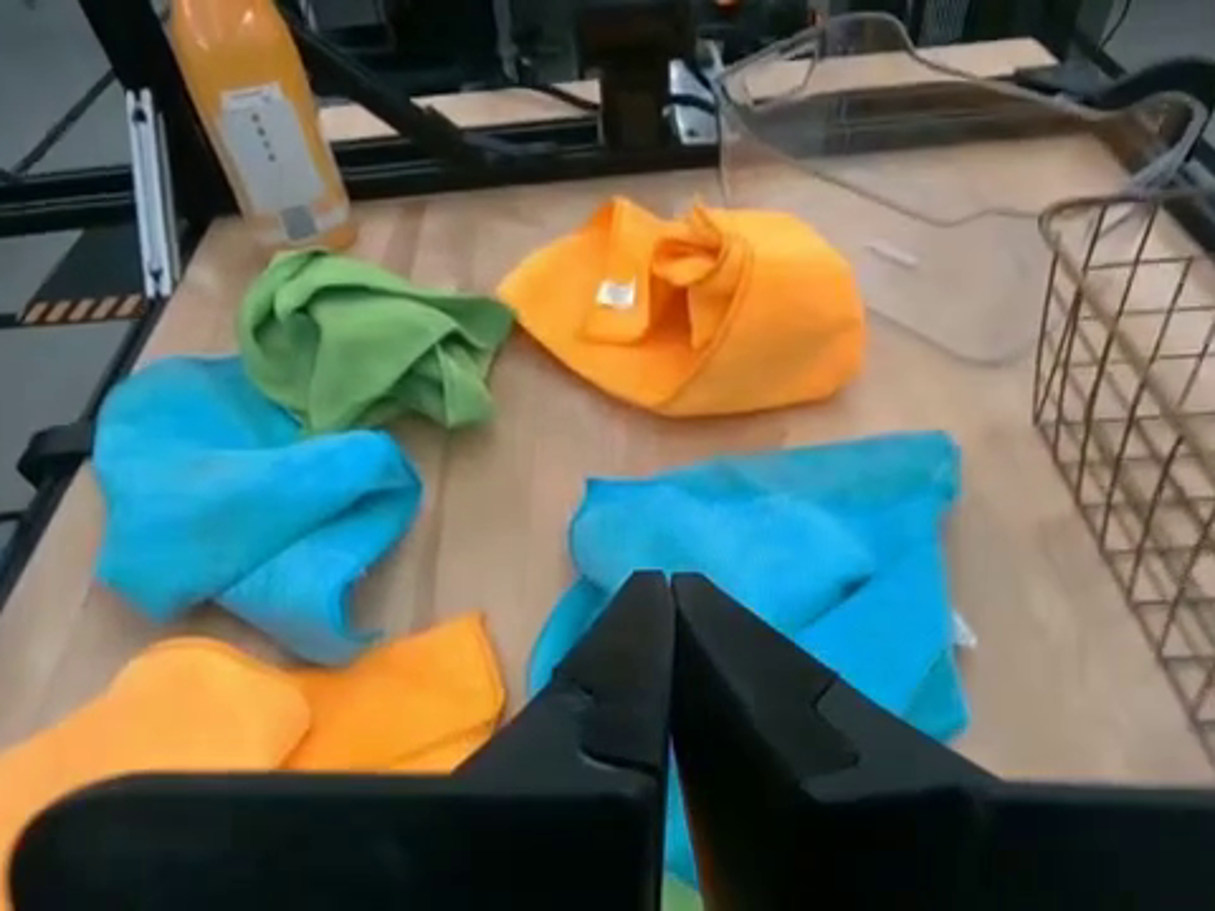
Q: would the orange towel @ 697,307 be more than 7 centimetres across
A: Yep
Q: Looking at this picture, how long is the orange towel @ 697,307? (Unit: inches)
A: 9.0 inches
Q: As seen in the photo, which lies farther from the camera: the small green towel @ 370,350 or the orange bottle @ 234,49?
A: The orange bottle
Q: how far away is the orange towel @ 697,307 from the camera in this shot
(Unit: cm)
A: 45.3 centimetres
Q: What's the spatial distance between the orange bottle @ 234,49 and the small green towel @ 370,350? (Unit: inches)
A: 9.3 inches
